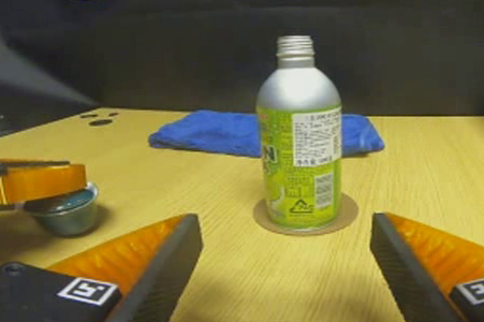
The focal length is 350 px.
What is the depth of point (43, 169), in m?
0.228
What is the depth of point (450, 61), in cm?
53.0
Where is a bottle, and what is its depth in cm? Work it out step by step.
Position in the image: (296, 100)
Endpoints: (260, 133), (341, 133)
Span in pixels = 341 - 260 = 81 px
Real span ≈ 5.9 cm
Depth = focal length · real span / span in pixels = 350 · 5.9 / 81 = 25.5 cm
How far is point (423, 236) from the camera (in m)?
0.120
